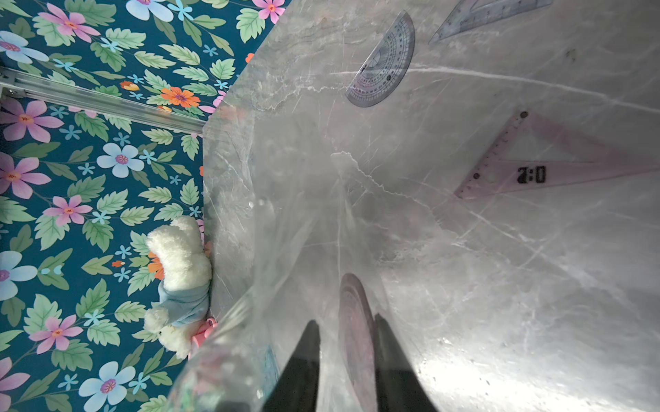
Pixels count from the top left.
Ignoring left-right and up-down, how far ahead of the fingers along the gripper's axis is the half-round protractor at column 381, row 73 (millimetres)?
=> ~222 mm
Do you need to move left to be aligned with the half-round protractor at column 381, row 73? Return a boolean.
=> False
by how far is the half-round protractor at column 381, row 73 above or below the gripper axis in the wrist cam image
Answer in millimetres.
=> Up by 91 mm
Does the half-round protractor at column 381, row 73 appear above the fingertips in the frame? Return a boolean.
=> True
